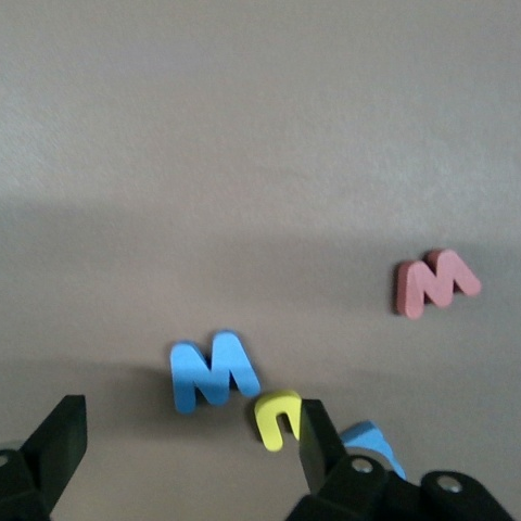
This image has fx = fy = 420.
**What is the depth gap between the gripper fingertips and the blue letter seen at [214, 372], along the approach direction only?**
0.9 in

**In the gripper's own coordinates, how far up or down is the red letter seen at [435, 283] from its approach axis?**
2.1 in up

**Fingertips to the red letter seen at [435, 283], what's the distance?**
4.7 in

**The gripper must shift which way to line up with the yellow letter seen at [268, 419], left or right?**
right

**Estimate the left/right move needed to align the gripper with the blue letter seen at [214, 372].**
0.3 in right

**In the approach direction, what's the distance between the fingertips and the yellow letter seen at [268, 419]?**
0.9 in

